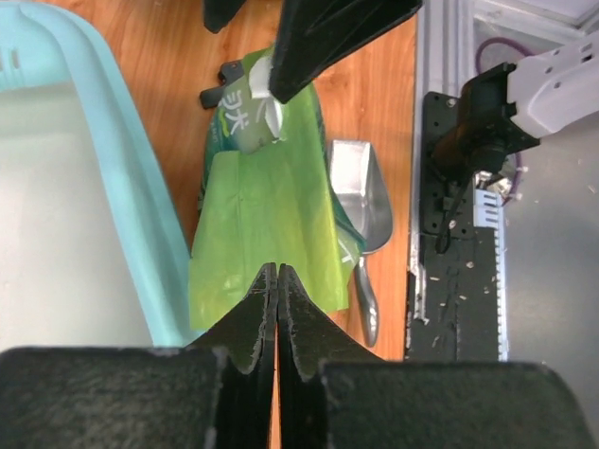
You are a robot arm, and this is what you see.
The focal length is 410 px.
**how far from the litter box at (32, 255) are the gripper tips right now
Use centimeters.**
35.3

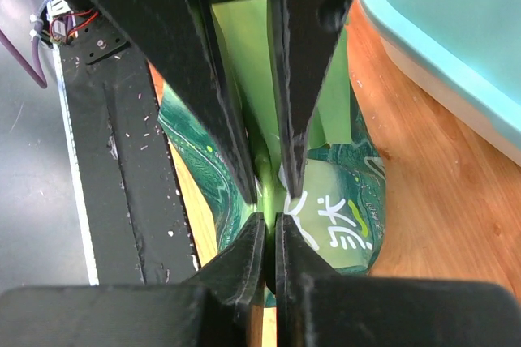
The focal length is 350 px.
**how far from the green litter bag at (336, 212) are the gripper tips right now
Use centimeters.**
4.9

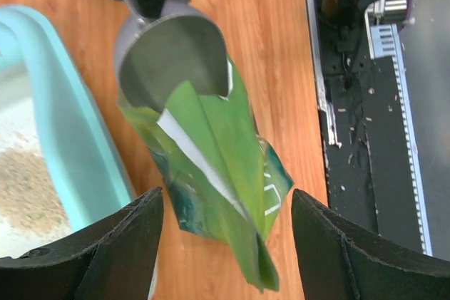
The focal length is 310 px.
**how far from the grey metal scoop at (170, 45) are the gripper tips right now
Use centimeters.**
10.5

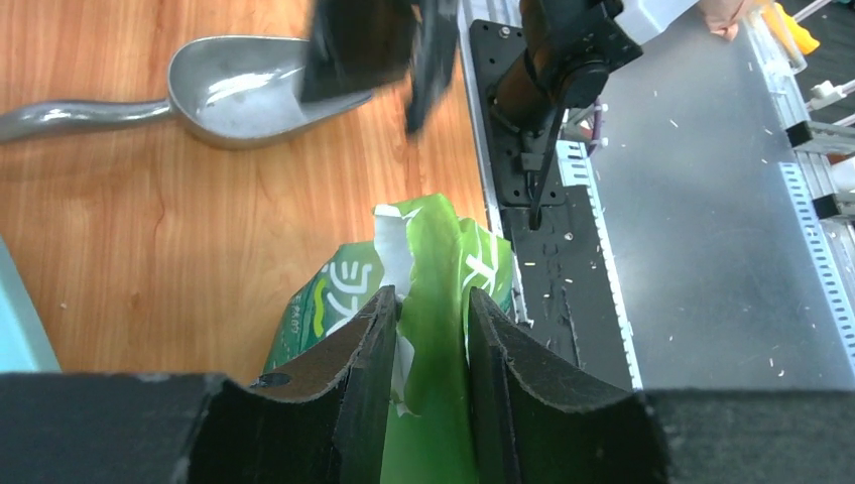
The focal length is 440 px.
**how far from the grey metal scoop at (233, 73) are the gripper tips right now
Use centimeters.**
26.8

